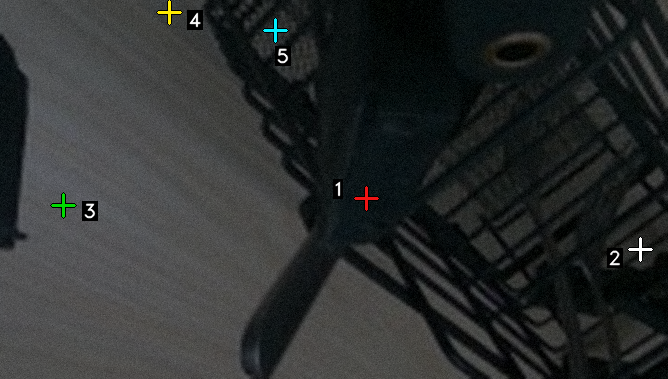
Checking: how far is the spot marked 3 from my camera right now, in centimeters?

approx. 30.1 centimetres

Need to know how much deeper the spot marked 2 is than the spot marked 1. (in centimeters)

approx. 33.4 centimetres

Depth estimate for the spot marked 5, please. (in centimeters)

approx. 28.4 centimetres

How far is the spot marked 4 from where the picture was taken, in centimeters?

approx. 26.8 centimetres

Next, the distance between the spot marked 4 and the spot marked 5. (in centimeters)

approx. 3.8 centimetres

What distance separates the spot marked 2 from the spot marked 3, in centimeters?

approx. 28.9 centimetres

